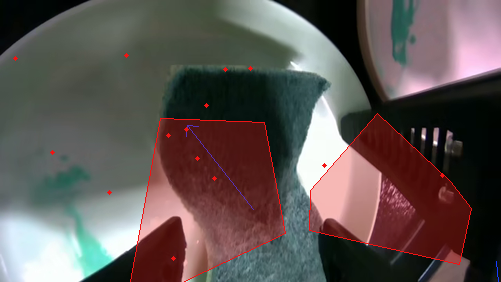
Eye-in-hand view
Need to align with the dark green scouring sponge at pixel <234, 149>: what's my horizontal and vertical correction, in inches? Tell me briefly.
Roughly 0.2 inches left and 1.2 inches up.
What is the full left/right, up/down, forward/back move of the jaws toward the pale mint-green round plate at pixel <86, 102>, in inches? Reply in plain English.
To get to the pale mint-green round plate at pixel <86, 102>: 2.4 inches left, 1.7 inches up and 0.8 inches forward.
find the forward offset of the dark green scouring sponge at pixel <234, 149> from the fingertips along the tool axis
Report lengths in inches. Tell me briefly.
0.3 inches from the fingertips.
